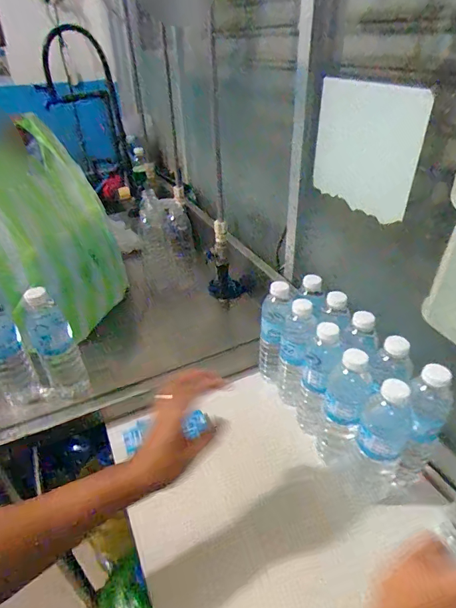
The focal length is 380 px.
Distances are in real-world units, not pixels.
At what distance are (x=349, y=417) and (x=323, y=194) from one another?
369 millimetres

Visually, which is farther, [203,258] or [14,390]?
[203,258]

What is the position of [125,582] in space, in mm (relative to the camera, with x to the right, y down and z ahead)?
(-227, 619, 846)

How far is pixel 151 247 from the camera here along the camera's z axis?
1073 mm

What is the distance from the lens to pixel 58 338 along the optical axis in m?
0.616

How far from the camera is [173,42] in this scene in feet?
1.998

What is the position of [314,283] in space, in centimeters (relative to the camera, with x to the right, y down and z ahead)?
(15.1, -3.6, 66.1)

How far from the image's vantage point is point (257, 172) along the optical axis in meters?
0.957

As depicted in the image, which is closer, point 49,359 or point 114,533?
point 49,359

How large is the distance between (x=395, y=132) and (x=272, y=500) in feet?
1.882

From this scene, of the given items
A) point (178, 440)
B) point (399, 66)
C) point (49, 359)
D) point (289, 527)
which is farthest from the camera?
point (399, 66)

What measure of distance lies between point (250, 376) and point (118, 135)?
0.911 m

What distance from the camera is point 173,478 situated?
0.429 meters

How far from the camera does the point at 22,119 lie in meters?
0.840

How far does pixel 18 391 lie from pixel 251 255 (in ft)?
1.703

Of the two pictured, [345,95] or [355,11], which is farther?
[355,11]

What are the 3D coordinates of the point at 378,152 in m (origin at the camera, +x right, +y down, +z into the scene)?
(0.235, -0.236, 0.594)

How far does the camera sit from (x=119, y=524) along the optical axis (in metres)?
0.887

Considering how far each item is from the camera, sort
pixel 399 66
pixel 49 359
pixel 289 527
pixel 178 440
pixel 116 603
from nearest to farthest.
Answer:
pixel 178 440 → pixel 289 527 → pixel 49 359 → pixel 399 66 → pixel 116 603

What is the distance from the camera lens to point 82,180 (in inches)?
34.33

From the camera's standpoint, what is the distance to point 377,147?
590mm

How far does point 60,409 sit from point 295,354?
0.406 meters

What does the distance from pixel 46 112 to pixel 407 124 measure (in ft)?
3.946
